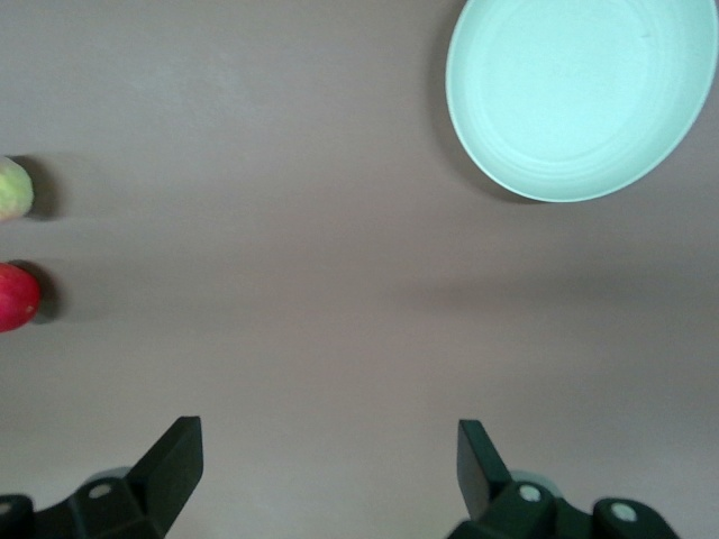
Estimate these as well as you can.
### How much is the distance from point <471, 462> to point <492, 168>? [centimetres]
Around 34.8 centimetres, point to point.

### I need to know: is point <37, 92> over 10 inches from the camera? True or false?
true

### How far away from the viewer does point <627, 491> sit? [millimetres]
545 millimetres.

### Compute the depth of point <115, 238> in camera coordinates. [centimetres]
Somewhere near 48.7 centimetres.

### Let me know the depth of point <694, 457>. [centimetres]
Its depth is about 52.2 centimetres.

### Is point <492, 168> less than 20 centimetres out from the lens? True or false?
false

